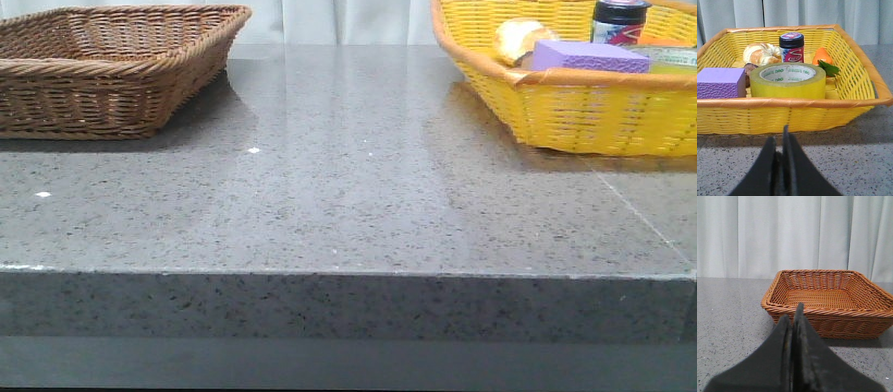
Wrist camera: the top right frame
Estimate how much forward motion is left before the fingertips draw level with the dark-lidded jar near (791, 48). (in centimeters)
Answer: 35.7 centimeters
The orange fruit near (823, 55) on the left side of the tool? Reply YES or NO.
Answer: NO
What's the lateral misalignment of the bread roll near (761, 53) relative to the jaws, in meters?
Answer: 0.036 meters left
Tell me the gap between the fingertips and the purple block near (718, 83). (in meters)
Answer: 0.212 meters
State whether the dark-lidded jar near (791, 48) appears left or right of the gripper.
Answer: right
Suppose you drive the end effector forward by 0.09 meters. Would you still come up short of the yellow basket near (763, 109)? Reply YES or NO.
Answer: YES
